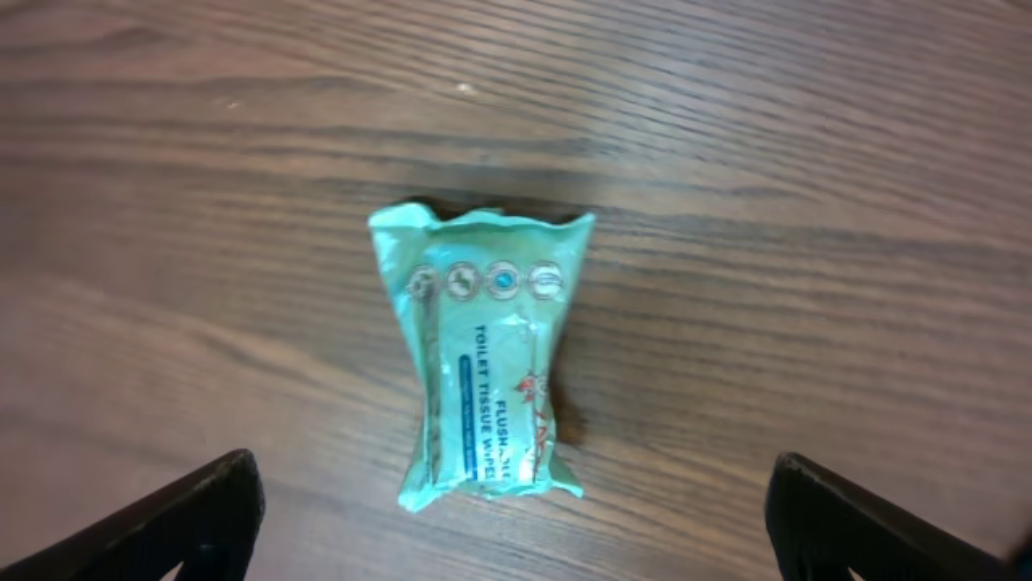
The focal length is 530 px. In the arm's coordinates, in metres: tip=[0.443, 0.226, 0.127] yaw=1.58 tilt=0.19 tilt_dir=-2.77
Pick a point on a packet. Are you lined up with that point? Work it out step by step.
Packet: pixel (481, 268)
Where the gripper would land: (531, 321)
Error right in the image ≈ -0.019 m
Error up in the image ≈ 0.017 m
Image right, in the arm's axes = (cos(yaw), sin(yaw)) = (cos(1.58), sin(1.58)) = (-0.009, 1.000)
Image up, in the arm's axes = (-sin(yaw), cos(yaw)) = (-1.000, -0.009)
Move = error right · image right + error up · image up = -0.019 · (-0.009, 1.000) + 0.017 · (-1.000, -0.009) = (-0.017, -0.019) m
Goal = tip + move = (0.443, 0.226) + (-0.017, -0.019) = (0.426, 0.207) m
Distance to move = √((-0.017)² + (-0.019)²) = 0.025 m
Lined up (within 0.02 m)? 0.025 ≥ 0.02, so no
